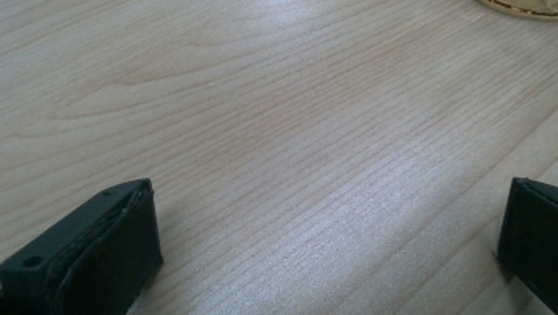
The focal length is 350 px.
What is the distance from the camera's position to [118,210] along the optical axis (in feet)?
0.229

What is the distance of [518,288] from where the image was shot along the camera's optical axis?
0.295ft

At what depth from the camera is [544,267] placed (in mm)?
71

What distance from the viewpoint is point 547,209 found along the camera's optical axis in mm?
70

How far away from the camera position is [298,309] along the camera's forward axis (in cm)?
9.0

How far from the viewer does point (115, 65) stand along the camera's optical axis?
0.130 meters

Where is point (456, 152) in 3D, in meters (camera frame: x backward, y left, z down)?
(-0.110, -0.057, -0.002)

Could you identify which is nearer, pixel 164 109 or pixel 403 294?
pixel 403 294

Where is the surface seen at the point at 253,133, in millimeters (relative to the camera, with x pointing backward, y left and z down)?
(-115, 8, -8)

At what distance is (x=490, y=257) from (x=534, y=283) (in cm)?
2.0

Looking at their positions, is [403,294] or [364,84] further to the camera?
[364,84]

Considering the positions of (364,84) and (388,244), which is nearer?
(388,244)

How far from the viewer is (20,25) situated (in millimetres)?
141

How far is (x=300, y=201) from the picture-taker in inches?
4.09

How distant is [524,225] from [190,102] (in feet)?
0.337

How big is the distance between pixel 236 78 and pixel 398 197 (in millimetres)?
68

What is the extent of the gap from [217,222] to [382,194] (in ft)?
0.162

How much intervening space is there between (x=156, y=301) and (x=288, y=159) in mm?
55

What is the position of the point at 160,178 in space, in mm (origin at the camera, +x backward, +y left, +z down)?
(-109, 36, 7)

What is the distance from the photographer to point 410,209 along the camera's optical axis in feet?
0.333
